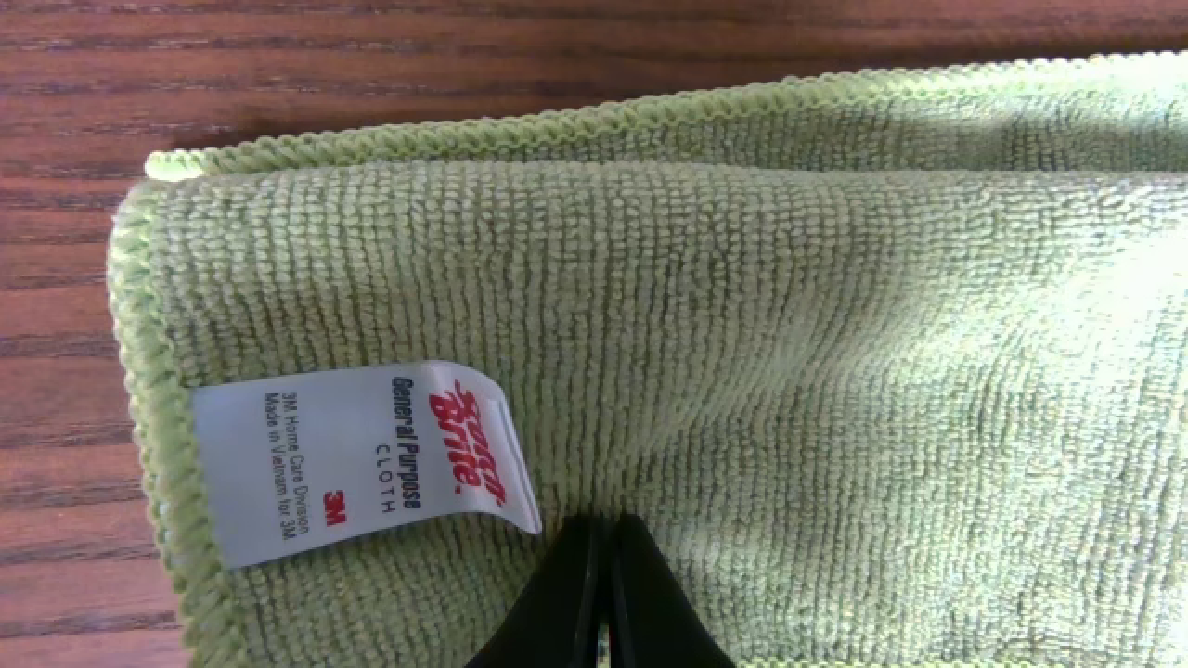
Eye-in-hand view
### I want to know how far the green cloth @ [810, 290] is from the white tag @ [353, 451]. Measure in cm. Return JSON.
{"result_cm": 6.5}

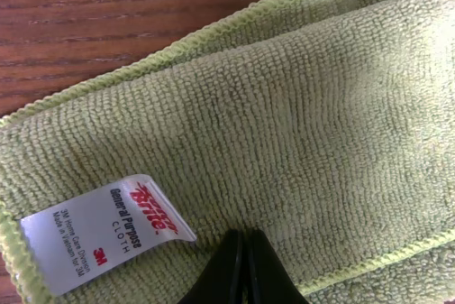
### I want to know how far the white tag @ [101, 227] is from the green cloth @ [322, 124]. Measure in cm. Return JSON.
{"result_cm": 7.1}

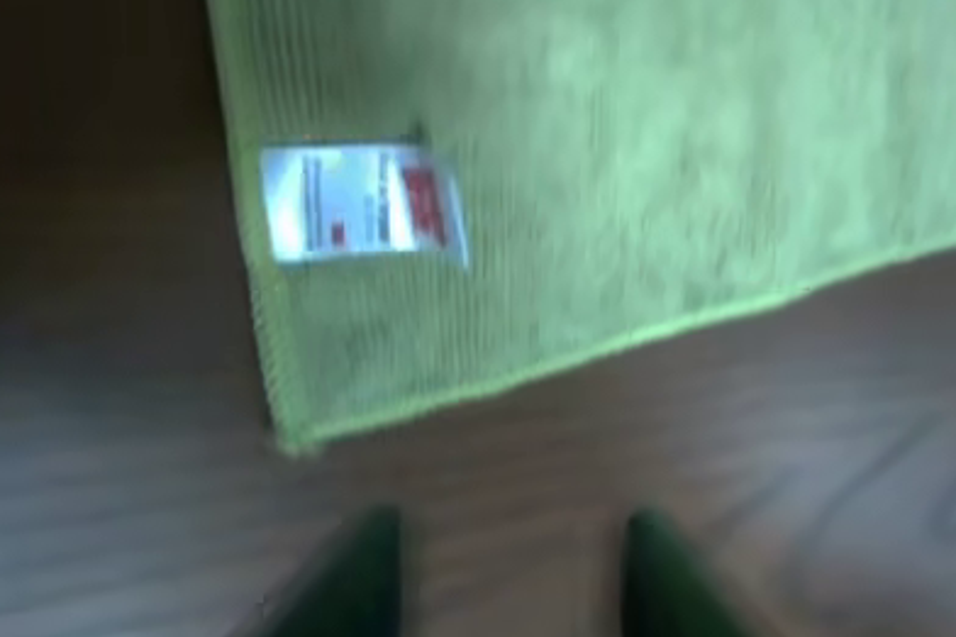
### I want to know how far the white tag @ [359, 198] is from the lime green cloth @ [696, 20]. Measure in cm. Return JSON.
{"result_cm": 9.8}

